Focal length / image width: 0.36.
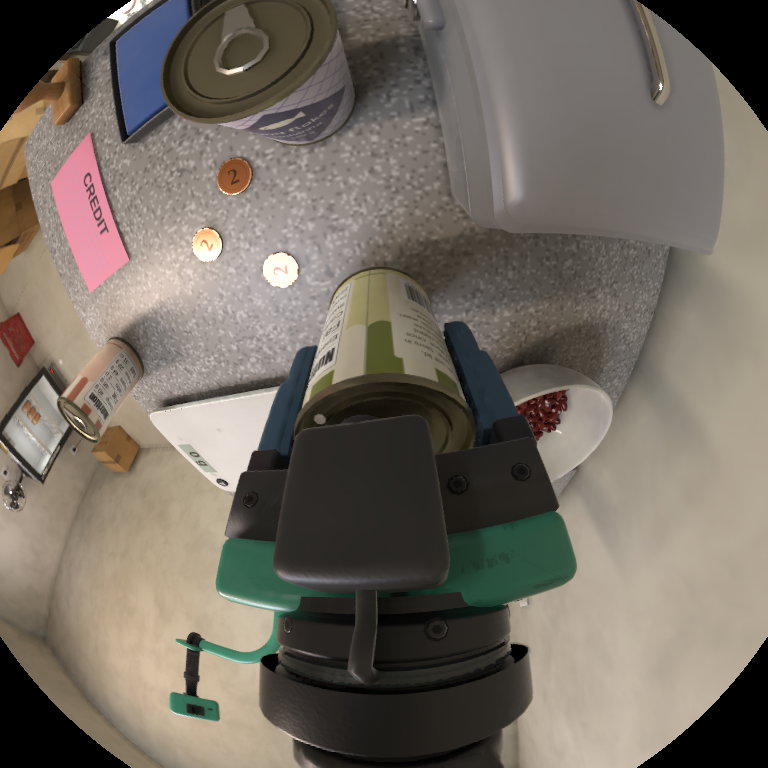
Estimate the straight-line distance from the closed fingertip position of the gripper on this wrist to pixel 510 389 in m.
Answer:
0.089

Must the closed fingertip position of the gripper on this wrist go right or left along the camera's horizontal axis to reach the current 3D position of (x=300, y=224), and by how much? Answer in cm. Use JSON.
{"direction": "left", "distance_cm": 4.9}

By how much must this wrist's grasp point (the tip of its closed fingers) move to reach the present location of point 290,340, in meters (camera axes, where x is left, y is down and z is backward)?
(0.069, -0.016, -0.071)

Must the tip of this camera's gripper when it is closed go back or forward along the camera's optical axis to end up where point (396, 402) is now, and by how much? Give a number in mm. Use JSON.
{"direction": "back", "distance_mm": 52}

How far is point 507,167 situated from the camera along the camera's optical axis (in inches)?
2.47

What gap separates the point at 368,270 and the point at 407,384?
0.086m

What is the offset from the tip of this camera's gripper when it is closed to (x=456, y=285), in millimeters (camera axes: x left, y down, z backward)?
(-49, -49, -45)

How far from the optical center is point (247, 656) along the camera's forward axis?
0.281 meters

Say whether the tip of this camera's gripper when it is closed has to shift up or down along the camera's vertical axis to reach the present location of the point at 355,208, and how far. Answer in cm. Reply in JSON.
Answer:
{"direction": "up", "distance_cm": 8.6}

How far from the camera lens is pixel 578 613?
29.5 cm

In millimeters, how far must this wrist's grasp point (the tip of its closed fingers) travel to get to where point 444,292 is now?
78

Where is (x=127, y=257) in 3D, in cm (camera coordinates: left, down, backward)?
(19.8, -9.8, -13.2)

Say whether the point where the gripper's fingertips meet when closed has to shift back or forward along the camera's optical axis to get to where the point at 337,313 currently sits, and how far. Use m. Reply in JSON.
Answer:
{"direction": "back", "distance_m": 0.021}

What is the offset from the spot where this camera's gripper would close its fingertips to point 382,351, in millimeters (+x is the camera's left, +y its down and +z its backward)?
(0, 7, 52)

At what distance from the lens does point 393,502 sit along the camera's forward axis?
0.036m

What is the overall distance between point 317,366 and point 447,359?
0.042 metres

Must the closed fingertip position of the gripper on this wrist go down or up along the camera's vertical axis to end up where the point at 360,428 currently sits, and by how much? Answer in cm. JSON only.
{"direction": "down", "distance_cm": 2.4}

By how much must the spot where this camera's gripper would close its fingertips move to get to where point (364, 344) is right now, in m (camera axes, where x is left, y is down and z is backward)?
(0.005, 0.005, 0.048)

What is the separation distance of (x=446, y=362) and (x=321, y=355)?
0.133 ft

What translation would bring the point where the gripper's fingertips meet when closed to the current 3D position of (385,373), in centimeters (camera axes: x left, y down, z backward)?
(-0.1, 1.4, 6.0)
